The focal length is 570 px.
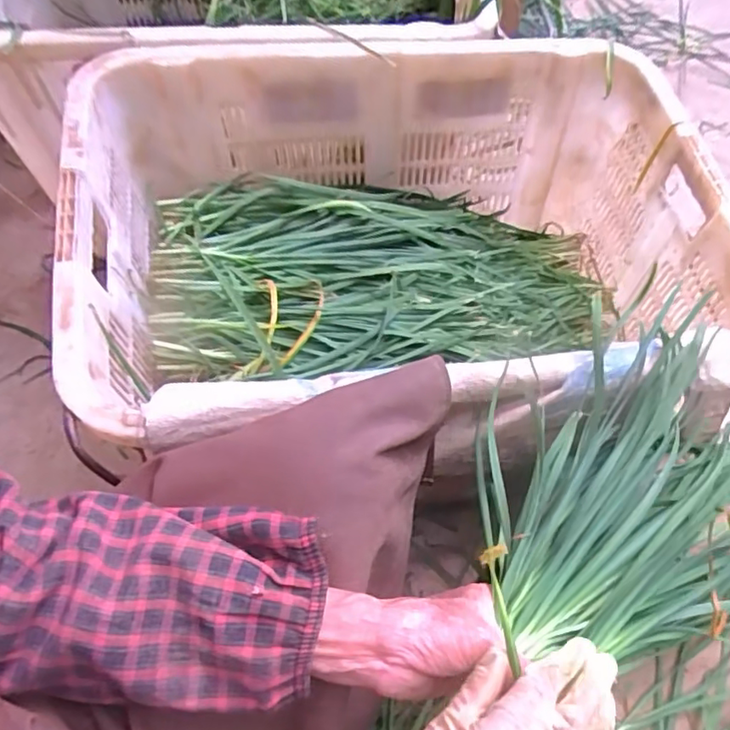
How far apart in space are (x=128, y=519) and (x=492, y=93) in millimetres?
676

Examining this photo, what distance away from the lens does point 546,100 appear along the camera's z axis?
803 mm

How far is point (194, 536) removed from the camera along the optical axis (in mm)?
356

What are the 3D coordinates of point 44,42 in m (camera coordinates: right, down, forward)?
(-0.326, -0.326, 0.717)

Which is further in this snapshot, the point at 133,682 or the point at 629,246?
the point at 629,246

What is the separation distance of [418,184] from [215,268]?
34.7 centimetres

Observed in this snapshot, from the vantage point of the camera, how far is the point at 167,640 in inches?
13.30

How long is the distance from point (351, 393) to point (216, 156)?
20.27 inches

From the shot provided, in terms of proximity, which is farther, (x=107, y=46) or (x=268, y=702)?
(x=107, y=46)

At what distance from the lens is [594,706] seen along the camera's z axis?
28.1cm

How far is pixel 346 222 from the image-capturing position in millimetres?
786

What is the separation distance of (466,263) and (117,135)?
435mm

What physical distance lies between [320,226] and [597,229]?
0.42 meters

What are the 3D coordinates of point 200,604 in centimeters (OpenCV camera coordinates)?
(-9.5, 14.3, 33.1)

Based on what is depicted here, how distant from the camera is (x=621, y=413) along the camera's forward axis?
0.48 metres

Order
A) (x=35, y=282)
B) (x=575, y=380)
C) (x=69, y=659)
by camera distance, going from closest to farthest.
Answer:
(x=69, y=659)
(x=575, y=380)
(x=35, y=282)

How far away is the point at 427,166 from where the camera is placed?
86.7cm

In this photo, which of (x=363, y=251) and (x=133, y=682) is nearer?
(x=133, y=682)

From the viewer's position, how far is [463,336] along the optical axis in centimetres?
72.9

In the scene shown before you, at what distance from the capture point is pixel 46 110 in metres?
0.82

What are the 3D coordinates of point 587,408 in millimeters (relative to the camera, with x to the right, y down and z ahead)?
(203, 41, 492)

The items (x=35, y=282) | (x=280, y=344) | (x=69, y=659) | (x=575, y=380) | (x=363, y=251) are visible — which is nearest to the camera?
(x=69, y=659)
